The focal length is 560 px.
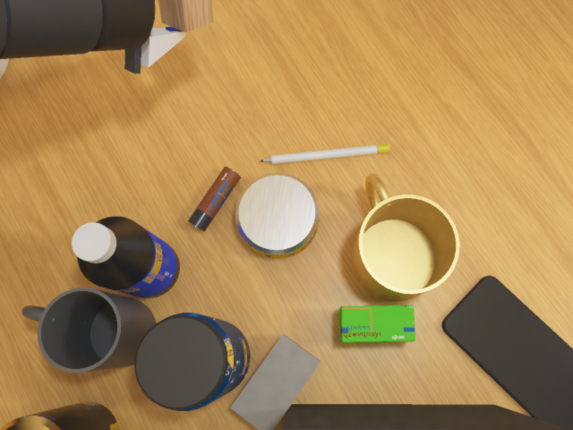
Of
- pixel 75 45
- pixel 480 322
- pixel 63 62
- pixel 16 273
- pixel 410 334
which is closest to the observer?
pixel 75 45

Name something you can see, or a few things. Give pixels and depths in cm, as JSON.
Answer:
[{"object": "pen", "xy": [328, 154], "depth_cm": 60.5}, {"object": "block", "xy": [275, 384], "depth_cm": 52.8}, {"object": "box", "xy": [377, 323], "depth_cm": 52.1}, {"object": "phone", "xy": [525, 355], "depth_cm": 54.9}]

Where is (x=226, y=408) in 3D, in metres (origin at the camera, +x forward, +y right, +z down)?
(0.561, -0.060, 0.191)

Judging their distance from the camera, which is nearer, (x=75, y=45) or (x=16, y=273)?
(x=75, y=45)

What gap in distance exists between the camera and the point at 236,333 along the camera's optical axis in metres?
0.522

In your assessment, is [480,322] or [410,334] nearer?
[410,334]

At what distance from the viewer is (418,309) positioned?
57.2cm

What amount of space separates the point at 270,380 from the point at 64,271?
0.813 feet

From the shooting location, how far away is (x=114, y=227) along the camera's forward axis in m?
0.468

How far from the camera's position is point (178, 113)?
2.078 ft

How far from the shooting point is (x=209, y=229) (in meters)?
0.602

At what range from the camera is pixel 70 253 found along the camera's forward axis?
0.604 meters

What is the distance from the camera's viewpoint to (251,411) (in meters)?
0.524

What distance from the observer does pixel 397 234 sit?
1.925ft

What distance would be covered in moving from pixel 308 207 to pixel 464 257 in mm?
172

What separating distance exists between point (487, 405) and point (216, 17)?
0.511 m

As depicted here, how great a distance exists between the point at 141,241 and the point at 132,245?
0.011m

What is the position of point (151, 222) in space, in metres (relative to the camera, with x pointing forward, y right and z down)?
(0.607, -0.143, 0.008)
